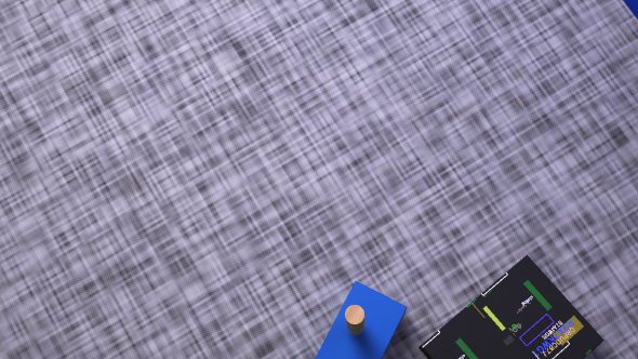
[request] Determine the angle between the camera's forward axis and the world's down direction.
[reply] 18 degrees
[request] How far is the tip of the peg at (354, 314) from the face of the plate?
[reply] 0.07 meters
